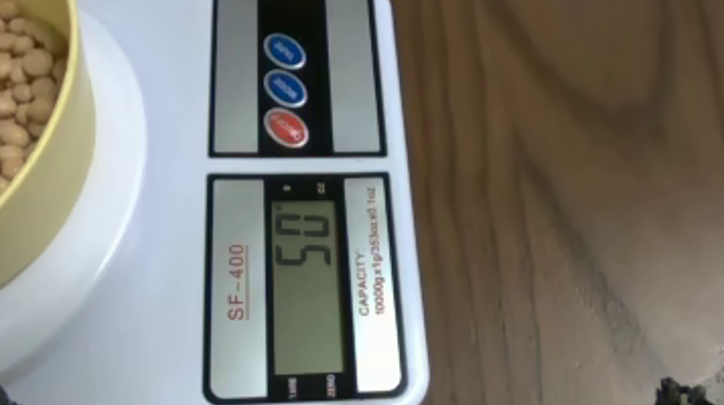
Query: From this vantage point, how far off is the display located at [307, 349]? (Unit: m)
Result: 0.184 metres
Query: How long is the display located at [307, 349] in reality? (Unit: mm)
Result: 51 millimetres
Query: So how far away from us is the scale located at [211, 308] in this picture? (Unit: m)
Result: 0.186 metres
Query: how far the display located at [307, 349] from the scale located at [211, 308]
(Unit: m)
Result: 0.029 metres
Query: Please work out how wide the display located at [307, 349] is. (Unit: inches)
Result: 0.8 inches
